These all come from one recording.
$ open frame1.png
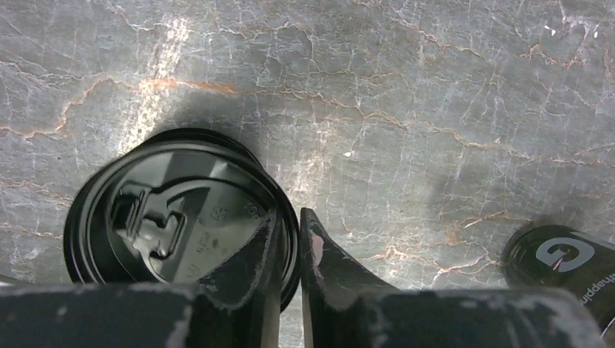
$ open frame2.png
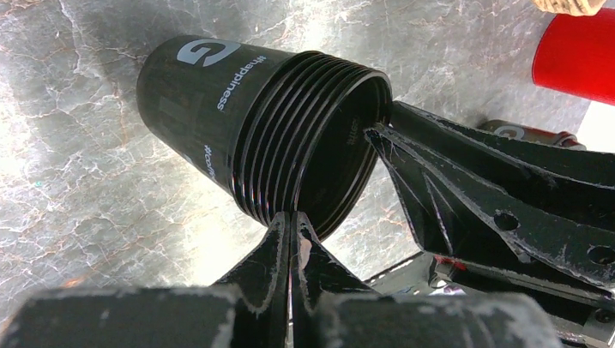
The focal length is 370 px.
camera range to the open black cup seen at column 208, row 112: 16.4 centimeters.
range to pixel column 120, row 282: 28.0 centimeters.
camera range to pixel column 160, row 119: 20.0 centimeters.
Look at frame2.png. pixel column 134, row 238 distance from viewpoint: 26.9 centimeters.
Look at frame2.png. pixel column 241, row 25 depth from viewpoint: 24.3 centimeters.
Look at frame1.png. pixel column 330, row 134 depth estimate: 23.4 centimeters.
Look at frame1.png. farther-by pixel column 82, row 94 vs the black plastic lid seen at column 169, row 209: 3.2 centimeters.
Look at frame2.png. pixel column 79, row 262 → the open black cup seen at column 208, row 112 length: 17.1 centimeters.
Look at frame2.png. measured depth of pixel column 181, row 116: 18.1 centimeters.
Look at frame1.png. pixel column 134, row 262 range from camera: 17.2 centimeters.
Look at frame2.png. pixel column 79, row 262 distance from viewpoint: 25.3 centimeters.
